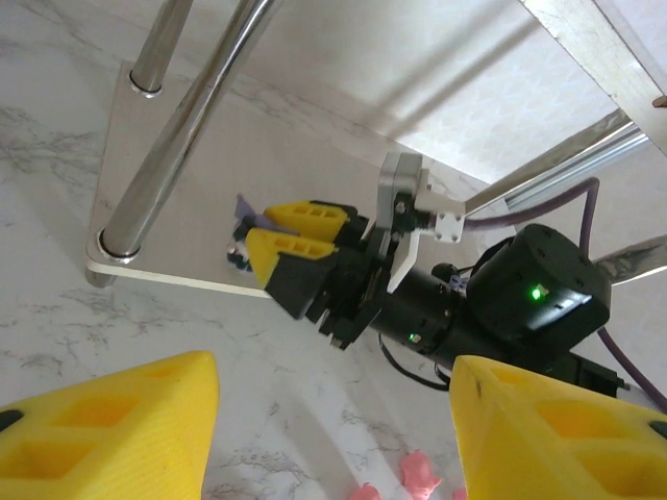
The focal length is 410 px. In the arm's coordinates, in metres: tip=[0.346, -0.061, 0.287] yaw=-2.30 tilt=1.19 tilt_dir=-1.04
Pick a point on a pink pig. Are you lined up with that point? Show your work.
Pink pig: at (420, 481)
Spot straight below the gripper: (92, 458)
Gap right in the image ≈ 0.312 m
Gap up in the image ≈ -0.002 m
Image right, in the arm's axes = (cos(yaw), sin(yaw)) = (cos(-2.30), sin(-2.30)) = (-0.666, -0.746)
Image up, in the arm's axes = (-sin(yaw), cos(yaw)) = (0.746, -0.666)
Move = gap right · image right + gap up · image up = 0.312 · (-0.666, -0.746) + (-0.002) · (0.746, -0.666) = (-0.209, -0.231) m
Target = tip + move = (0.346, -0.061) + (-0.209, -0.231) = (0.137, -0.292) m
Length of the move = √((-0.209)² + (-0.231)²) = 0.312 m
Lined up (within 0.02 m)? 0.312 ≥ 0.02, so no
